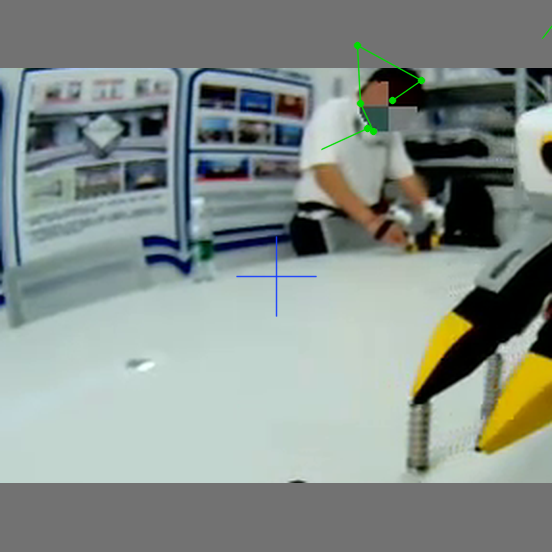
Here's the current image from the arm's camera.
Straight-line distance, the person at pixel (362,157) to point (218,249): 1.29 metres.
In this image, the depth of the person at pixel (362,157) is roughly 1.57 metres.
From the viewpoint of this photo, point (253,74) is 2.52 metres away.
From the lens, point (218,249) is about 2.61 metres away.
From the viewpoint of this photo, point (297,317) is 0.67 metres away.
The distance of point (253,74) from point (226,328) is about 2.36 metres.
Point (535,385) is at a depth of 0.13 metres.
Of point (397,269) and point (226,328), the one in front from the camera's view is point (226,328).
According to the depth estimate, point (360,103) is 1.50 metres from the camera.
